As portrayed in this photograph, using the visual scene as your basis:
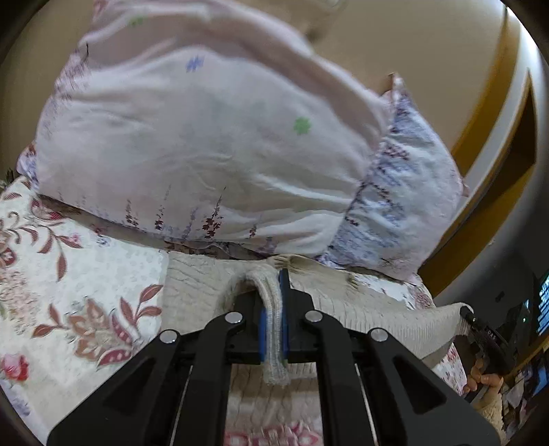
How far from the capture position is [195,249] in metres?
0.28

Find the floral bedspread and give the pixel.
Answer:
(67, 292)

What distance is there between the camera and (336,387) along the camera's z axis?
1.71 inches

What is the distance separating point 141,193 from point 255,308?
0.591 feet

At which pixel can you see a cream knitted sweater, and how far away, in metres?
(192,292), 0.216 metres

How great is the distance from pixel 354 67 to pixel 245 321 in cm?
40.2

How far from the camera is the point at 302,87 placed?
0.652 feet

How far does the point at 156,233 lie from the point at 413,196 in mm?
462

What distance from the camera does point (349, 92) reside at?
223 mm

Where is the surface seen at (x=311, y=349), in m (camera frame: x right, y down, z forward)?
(0.013, 0.044, 0.064)

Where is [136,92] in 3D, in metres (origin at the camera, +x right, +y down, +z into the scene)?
(-0.132, -0.126, 0.142)

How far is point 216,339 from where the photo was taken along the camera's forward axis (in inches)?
2.48

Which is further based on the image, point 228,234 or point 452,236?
point 452,236

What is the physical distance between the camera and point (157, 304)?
0.19m

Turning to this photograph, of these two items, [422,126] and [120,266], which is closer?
[120,266]

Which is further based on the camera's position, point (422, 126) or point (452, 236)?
point (452, 236)

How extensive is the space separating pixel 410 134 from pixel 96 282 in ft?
1.78

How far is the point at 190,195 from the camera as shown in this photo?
20.8 centimetres

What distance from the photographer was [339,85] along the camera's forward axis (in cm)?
21.4
